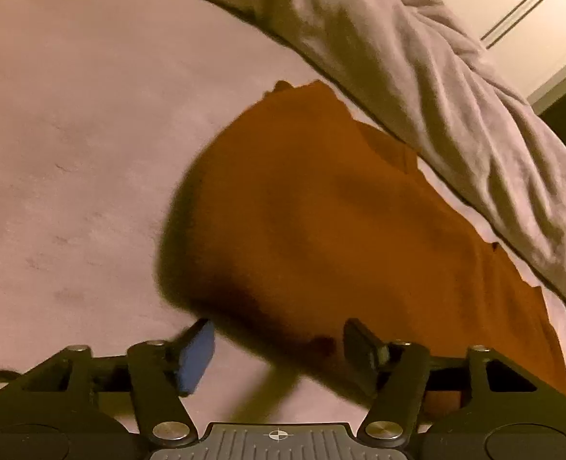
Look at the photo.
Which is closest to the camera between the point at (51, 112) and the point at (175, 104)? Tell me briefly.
The point at (51, 112) is closer.
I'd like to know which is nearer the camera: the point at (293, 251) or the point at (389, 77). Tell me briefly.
Pretty sure it's the point at (293, 251).
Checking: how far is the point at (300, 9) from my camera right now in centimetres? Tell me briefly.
The camera is 34.2cm from the point at (300, 9).
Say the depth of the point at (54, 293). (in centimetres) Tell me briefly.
It's roughly 12.2cm from the lens.
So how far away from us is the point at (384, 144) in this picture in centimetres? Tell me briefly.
I'd say 33.7cm.
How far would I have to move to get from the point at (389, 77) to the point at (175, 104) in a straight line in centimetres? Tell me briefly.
About 25.1cm.
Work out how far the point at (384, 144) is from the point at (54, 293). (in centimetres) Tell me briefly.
30.8cm or so.
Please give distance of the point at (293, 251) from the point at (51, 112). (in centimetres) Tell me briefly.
Around 15.2cm, point to point.
